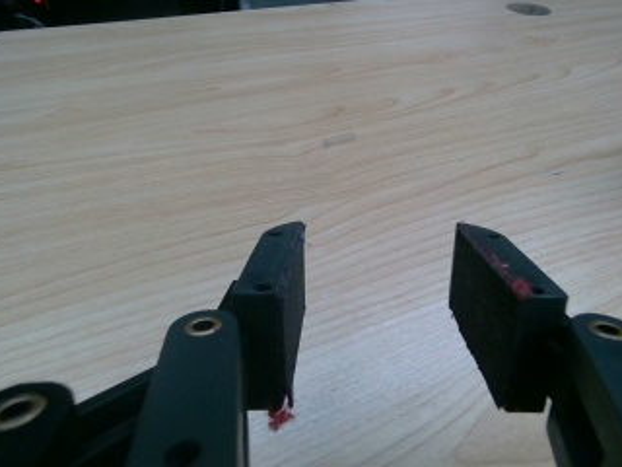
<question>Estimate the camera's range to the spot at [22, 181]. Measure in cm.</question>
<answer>24 cm</answer>
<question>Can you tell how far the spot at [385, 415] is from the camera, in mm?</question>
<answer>139 mm</answer>
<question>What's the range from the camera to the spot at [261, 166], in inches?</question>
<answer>10 in</answer>
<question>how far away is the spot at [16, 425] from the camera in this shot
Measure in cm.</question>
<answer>5 cm</answer>
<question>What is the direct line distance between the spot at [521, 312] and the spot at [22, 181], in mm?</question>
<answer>256 mm</answer>
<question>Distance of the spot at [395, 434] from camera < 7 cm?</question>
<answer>no</answer>
